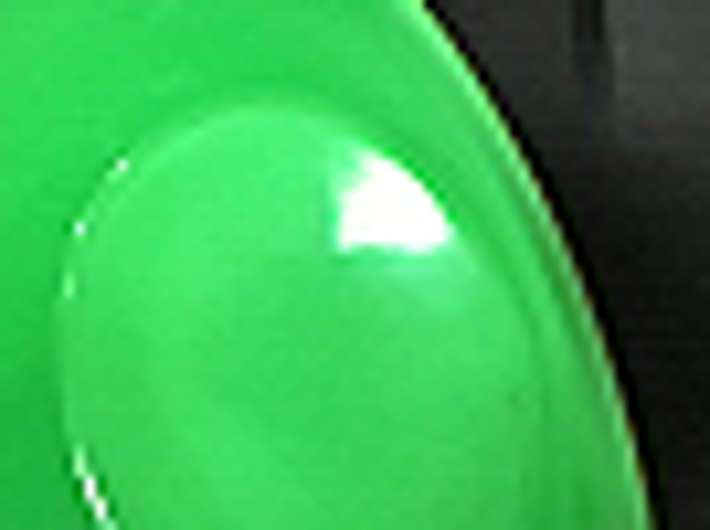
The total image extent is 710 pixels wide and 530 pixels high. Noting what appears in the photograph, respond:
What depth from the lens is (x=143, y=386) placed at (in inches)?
7.55

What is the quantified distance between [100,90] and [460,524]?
0.103 metres

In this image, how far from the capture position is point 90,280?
0.197 m

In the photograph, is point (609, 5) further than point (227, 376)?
Yes

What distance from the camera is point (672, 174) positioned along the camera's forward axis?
0.433 m

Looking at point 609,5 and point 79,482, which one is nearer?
point 79,482

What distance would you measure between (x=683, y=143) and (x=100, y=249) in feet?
1.034

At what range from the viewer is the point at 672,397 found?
43.0 centimetres

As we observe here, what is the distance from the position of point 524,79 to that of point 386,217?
0.319m

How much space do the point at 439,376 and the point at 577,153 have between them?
0.311m

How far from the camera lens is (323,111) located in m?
0.170

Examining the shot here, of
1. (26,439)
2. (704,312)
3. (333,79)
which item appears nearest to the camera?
(333,79)

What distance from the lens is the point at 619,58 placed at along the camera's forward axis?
0.444 metres

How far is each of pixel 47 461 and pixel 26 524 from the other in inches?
0.48

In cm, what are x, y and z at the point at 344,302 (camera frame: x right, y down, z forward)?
(-0.2, 0.6, 17.0)

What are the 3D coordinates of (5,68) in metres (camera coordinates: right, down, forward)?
(-0.065, -0.037, 0.182)

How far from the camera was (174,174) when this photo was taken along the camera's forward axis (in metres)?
0.189

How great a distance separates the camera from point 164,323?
189 mm

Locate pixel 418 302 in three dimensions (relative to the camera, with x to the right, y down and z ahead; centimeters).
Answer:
(1.1, 0.6, 16.4)

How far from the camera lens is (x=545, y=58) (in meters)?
0.462

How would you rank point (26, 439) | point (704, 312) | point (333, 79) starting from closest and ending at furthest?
1. point (333, 79)
2. point (26, 439)
3. point (704, 312)

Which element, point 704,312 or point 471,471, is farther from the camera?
point 704,312

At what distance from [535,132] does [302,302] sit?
1.013ft
